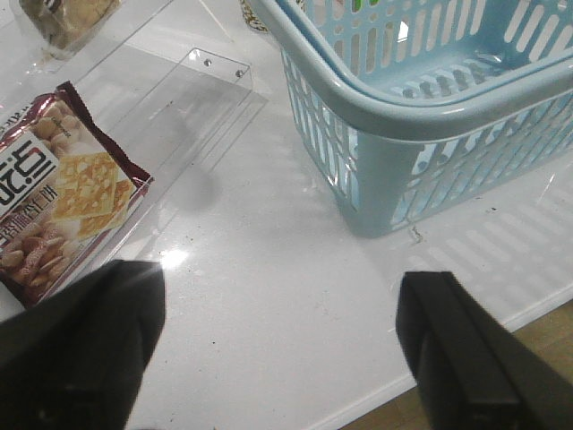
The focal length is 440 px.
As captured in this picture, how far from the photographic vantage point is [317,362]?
336 mm

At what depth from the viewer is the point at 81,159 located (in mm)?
357

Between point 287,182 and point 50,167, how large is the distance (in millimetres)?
206

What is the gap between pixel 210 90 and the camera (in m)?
0.519

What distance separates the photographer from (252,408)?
0.321 metres

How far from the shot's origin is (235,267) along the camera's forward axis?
385mm

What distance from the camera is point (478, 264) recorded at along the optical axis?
1.221ft

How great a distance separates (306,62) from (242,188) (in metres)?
0.198

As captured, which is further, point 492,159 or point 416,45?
point 416,45

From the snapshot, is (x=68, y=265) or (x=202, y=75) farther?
(x=202, y=75)

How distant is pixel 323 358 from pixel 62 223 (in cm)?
23.2

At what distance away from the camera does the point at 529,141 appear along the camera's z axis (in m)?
0.371

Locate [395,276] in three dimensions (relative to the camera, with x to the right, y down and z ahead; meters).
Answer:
(0.091, 0.069, 0.371)

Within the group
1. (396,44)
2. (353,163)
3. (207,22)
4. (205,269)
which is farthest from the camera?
(207,22)

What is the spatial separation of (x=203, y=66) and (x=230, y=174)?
0.174 metres

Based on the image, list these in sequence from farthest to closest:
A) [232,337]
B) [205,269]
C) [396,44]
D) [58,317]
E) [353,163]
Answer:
[396,44] > [205,269] > [232,337] > [353,163] > [58,317]

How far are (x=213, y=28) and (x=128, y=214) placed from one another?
30.5 cm

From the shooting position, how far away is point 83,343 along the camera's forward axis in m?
0.079

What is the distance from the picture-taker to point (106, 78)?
0.544 meters

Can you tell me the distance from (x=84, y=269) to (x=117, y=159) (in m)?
0.099

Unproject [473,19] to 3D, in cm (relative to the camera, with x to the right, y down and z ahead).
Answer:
(20.5, -19.4, 48.8)

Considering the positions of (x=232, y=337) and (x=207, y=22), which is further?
(x=207, y=22)

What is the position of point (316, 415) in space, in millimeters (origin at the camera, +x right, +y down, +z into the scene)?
(21, 157, 316)
